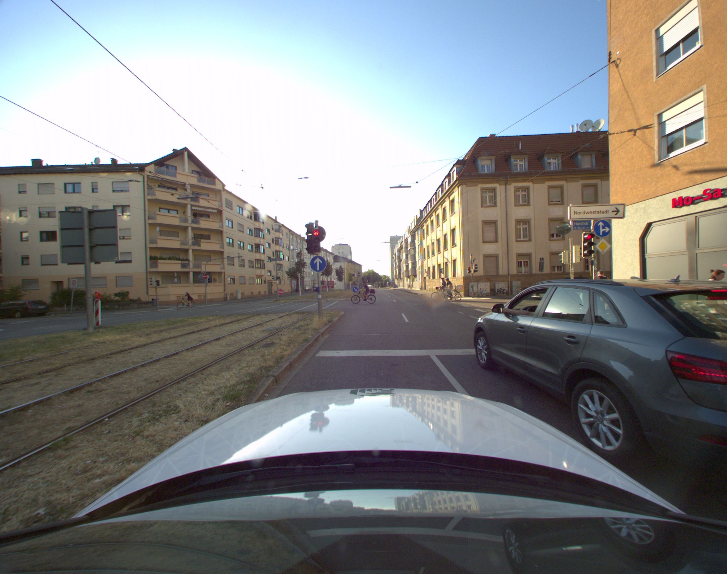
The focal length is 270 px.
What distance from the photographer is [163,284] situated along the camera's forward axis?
104ft

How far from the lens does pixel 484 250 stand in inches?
1071

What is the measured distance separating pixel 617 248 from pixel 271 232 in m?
55.0

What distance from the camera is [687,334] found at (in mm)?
1891

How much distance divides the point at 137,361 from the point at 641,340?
7.85 metres

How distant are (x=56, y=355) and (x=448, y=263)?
31.2 m

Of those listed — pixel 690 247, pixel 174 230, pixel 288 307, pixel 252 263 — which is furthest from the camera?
pixel 252 263

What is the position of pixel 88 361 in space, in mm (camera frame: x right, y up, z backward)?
(-5896, -1581, -5723)

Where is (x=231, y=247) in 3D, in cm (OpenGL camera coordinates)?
(-2035, 549, -4029)

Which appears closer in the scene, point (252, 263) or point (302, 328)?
point (302, 328)

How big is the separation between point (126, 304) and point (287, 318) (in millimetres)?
26639

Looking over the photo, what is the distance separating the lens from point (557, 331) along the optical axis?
2902mm

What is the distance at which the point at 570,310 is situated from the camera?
3.21 m

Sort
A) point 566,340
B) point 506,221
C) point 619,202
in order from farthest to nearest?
1. point 506,221
2. point 619,202
3. point 566,340

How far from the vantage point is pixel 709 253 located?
307 inches

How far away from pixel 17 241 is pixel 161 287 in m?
17.8

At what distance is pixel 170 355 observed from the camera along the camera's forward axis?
6086 millimetres

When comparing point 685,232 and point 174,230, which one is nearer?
point 685,232

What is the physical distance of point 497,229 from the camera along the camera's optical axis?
2715cm

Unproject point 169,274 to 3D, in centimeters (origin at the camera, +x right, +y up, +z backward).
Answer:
(-2471, 136, -3382)

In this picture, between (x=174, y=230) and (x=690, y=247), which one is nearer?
(x=690, y=247)

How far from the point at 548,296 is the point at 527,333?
1.68 ft

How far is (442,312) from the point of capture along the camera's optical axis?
13.8m
